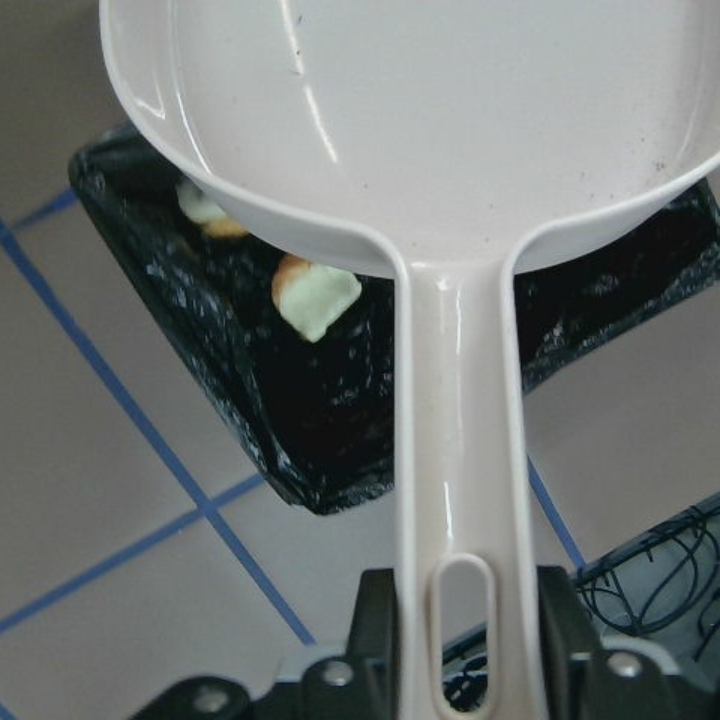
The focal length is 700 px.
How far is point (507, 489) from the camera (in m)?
0.154
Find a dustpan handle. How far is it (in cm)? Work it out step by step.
Location: (461, 453)
Endpoints: (397, 493), (528, 490)
Size in the image = √((528 − 397)² + (493 − 490)²) = 131 px
True size ≈ 2.8 cm
Depth = focal length × true size / size in the image = 700 × 2.8 / 131 = 15.0 cm
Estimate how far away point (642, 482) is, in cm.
61.5
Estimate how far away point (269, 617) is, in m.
0.592
